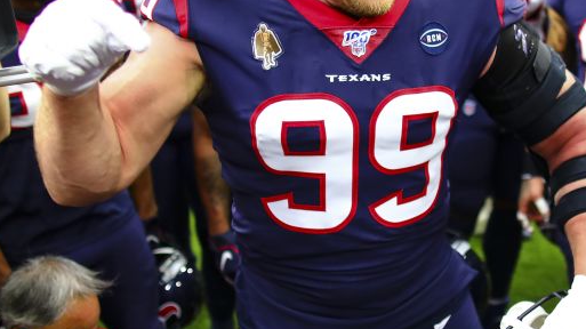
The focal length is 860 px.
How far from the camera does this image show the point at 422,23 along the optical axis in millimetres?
2081

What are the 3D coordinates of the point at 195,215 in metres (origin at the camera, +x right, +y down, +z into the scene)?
(-0.46, 0.24, 4.16)

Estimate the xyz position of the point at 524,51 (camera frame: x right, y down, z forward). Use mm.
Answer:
(610, -296, 2208)

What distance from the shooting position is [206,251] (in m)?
4.09

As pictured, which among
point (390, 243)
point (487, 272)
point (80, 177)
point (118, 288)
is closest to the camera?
point (80, 177)

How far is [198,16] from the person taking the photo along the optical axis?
204 cm

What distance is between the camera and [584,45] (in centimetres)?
324

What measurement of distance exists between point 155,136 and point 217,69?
0.71 feet

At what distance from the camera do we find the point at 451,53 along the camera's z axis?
2095 mm

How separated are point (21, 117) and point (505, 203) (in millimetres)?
2173

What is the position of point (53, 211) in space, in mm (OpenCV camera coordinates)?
(-861, 170, 3210)

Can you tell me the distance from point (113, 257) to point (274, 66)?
148 cm

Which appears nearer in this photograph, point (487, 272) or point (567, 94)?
point (567, 94)

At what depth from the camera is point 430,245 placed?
2285 millimetres

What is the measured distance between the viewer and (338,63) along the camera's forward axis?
80.2 inches

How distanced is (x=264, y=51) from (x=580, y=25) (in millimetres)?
1725

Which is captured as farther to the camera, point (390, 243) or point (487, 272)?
point (487, 272)

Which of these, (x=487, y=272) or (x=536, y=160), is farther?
(x=487, y=272)

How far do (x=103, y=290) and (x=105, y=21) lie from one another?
57.6 inches

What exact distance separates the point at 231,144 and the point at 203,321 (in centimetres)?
244

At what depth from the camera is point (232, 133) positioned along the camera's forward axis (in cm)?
209

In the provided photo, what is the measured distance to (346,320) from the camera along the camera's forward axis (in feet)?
7.25

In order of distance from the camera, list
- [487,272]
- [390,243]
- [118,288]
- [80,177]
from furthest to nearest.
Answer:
1. [487,272]
2. [118,288]
3. [390,243]
4. [80,177]
